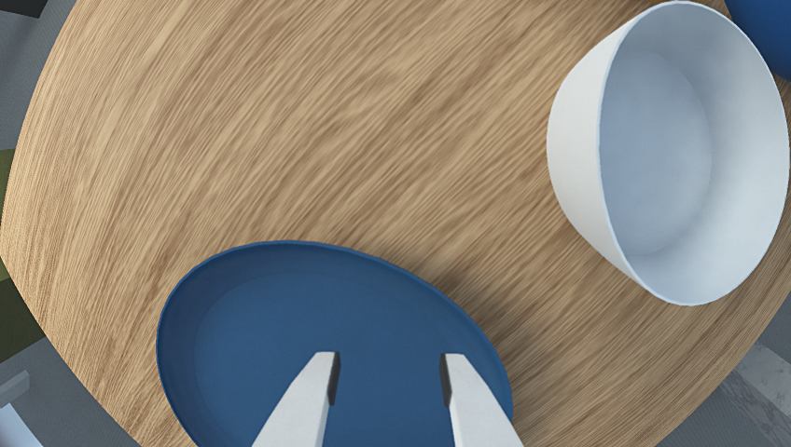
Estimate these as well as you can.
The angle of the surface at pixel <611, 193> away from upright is 90 degrees.
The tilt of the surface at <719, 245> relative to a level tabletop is 86 degrees.
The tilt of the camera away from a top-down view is 12 degrees.
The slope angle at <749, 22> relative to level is 70 degrees.
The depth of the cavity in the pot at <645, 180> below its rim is 6.4 centimetres.
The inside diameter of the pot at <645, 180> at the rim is 13.5 centimetres.
